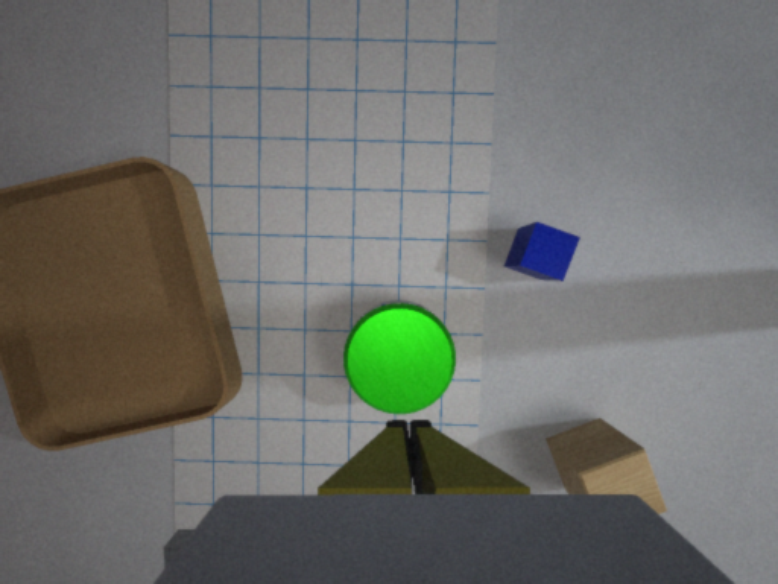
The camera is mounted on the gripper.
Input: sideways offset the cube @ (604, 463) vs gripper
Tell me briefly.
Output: Probably 14.4 cm to the right.
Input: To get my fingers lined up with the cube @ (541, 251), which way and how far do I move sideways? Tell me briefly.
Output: For the cube @ (541, 251): 10.2 cm to the right.
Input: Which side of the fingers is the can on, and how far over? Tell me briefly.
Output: Should be 0.2 cm to the left.
